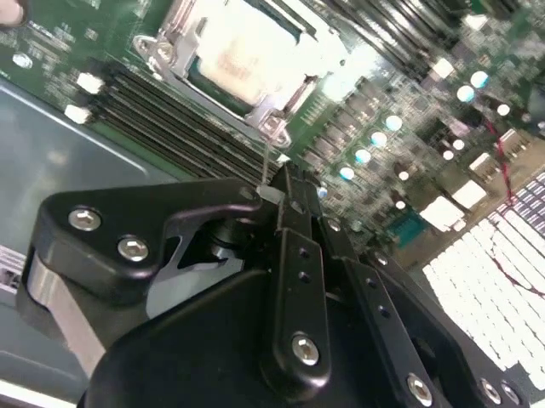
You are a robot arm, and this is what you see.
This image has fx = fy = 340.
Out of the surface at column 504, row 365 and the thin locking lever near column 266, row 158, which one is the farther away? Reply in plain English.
In terms of distance to the camera, between the surface at column 504, row 365 and the thin locking lever near column 266, row 158 the larger belongs to the thin locking lever near column 266, row 158.

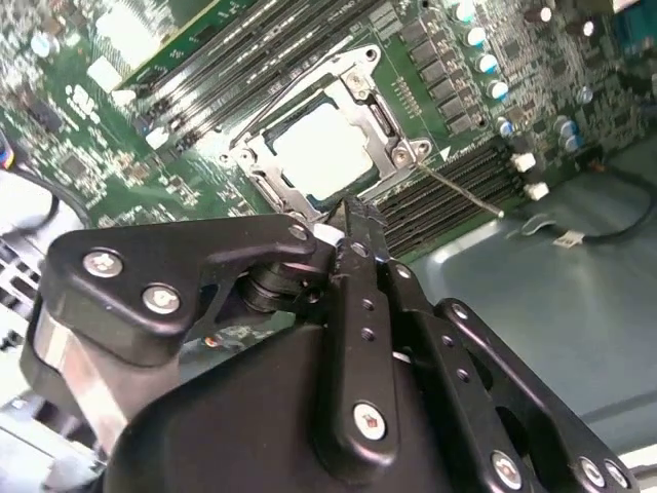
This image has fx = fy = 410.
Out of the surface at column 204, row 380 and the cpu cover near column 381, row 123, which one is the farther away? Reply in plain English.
In terms of distance to the camera, between the surface at column 204, row 380 and the cpu cover near column 381, row 123 the larger belongs to the cpu cover near column 381, row 123.

